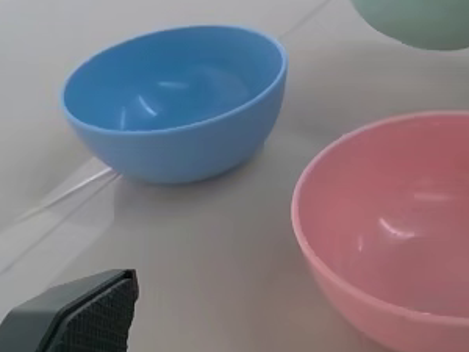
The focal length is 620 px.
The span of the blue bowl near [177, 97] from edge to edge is 0.116 m.
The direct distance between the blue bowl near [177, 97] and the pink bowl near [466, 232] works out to 0.220 m.
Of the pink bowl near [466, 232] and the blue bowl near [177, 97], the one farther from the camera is the blue bowl.
